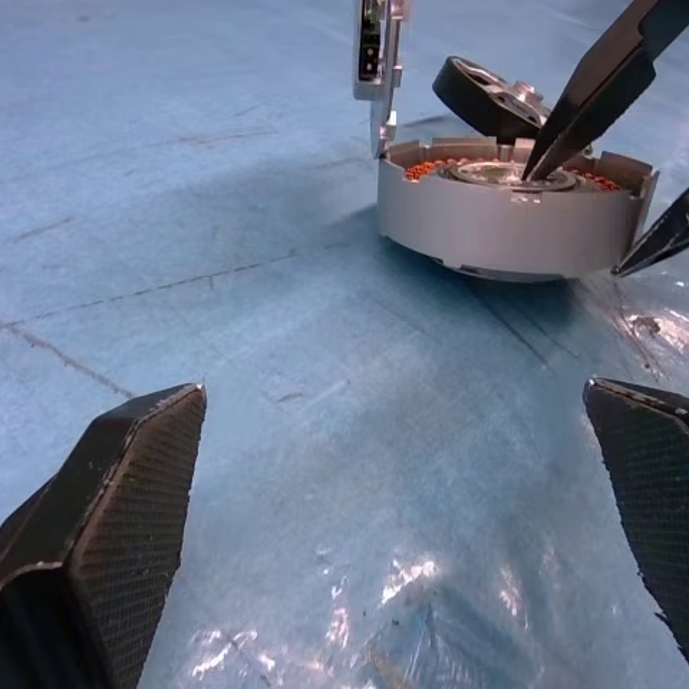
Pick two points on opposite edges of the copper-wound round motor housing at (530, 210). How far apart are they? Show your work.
Physical size ≈ 8.6 cm
Edges: (377, 204), (645, 215)
Size in the image = sqrt((645 - 377)^2 + (215 - 204)^2) = 268 px
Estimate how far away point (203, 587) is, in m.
0.115
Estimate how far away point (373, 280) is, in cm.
19.4
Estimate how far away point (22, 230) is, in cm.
18.2
